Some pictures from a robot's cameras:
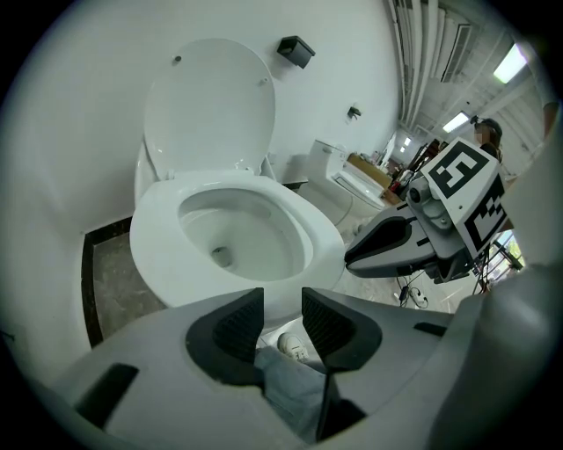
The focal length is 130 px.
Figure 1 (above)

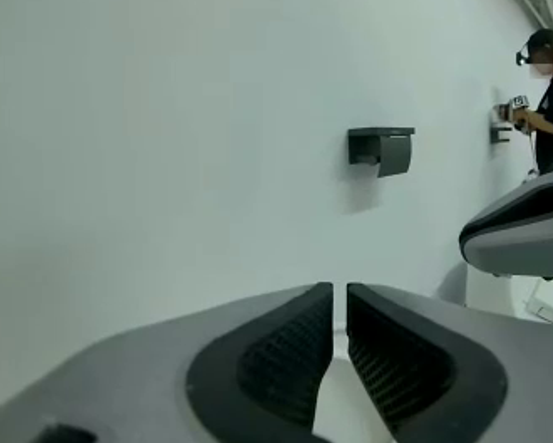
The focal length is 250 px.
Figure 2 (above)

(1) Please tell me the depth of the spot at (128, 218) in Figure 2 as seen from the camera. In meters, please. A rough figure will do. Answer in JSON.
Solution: {"answer_m": 0.48}
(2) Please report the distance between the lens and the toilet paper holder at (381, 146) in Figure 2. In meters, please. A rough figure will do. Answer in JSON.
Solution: {"answer_m": 0.56}
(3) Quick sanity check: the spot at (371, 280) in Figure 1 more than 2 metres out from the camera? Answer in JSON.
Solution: {"answer": false}
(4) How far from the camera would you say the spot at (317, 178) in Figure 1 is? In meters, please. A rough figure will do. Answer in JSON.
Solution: {"answer_m": 1.04}
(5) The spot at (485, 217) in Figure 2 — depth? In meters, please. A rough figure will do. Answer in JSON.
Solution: {"answer_m": 0.15}
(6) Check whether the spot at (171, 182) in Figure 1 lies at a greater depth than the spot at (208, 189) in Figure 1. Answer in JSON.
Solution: {"answer": false}
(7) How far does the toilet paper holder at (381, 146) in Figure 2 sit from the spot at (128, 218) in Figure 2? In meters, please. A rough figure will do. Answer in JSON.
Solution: {"answer_m": 0.57}
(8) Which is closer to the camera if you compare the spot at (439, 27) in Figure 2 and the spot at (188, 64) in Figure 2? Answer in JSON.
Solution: {"answer": "spot at (188, 64) in Figure 2"}
